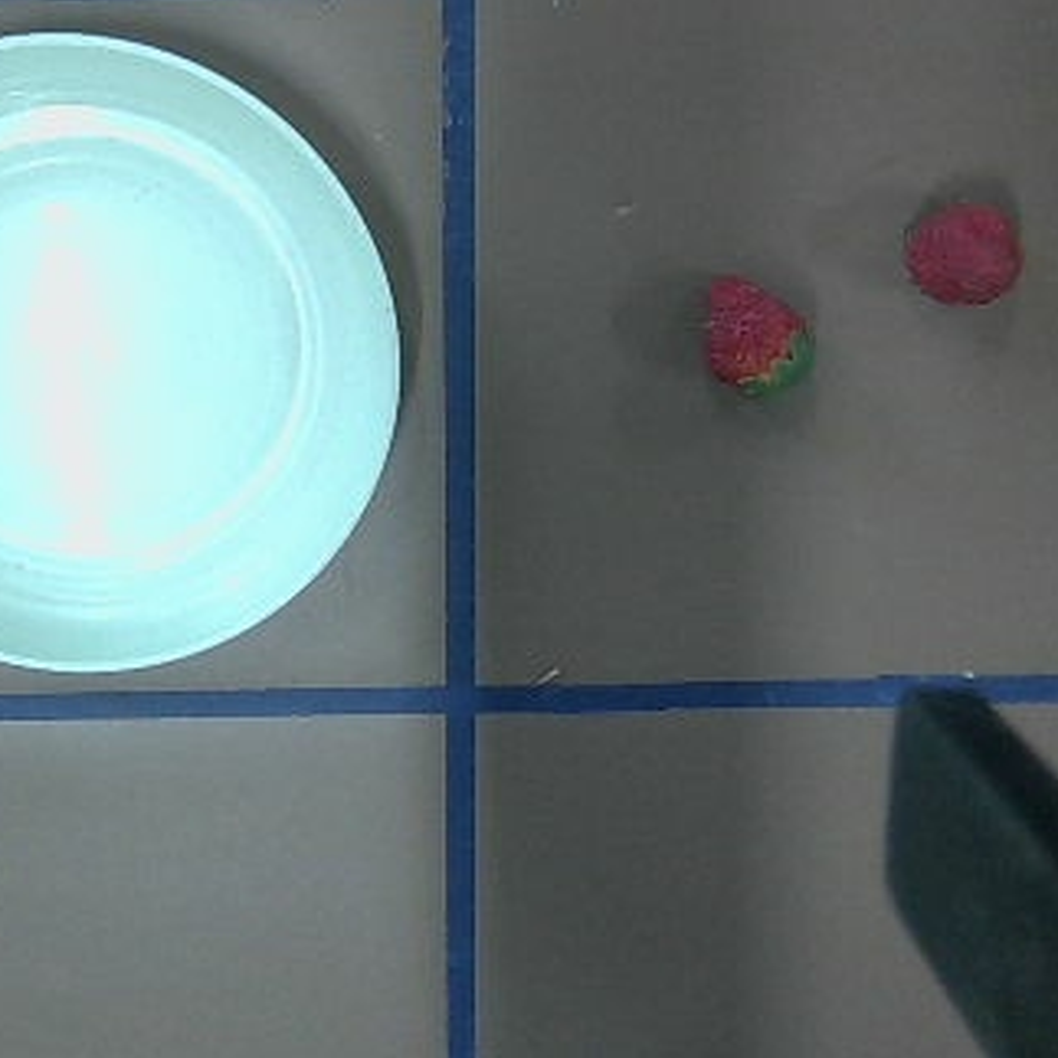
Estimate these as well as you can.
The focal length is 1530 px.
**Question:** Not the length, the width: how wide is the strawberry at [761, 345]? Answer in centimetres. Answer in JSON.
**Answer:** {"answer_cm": 2.9}

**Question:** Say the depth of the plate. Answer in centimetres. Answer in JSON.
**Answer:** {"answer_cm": 47.5}

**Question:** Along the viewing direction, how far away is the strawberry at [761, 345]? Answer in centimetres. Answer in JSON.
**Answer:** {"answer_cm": 44.8}

